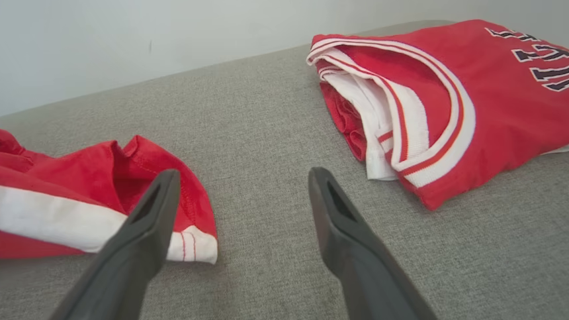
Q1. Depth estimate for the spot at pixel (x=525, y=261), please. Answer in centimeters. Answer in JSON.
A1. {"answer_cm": 14.8}

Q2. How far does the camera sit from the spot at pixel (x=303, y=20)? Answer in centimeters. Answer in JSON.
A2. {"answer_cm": 51.5}

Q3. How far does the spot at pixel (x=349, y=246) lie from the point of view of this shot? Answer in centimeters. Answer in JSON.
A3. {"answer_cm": 8.1}

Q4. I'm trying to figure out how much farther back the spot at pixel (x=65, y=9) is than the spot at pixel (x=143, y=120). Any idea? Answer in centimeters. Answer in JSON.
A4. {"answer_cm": 17.2}

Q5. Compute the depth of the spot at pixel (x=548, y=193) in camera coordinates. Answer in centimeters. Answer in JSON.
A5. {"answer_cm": 17.5}

